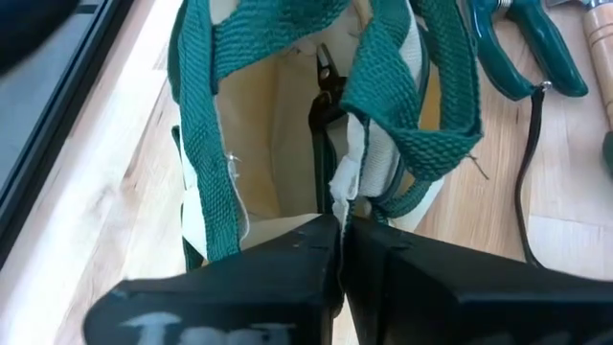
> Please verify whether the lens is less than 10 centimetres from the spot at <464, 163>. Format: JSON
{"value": false}
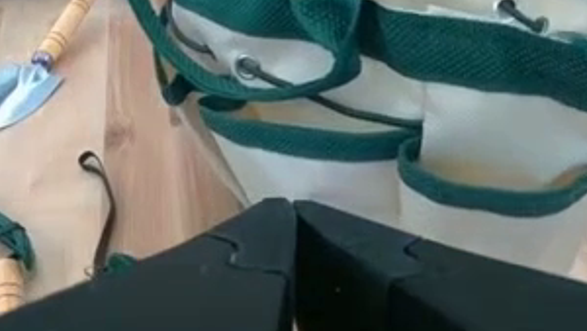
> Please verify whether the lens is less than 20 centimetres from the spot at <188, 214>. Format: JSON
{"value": false}
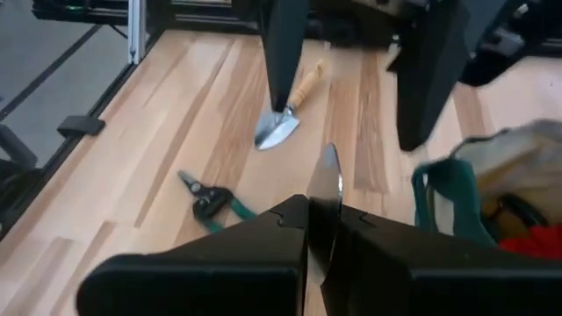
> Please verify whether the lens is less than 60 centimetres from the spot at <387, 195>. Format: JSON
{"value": true}
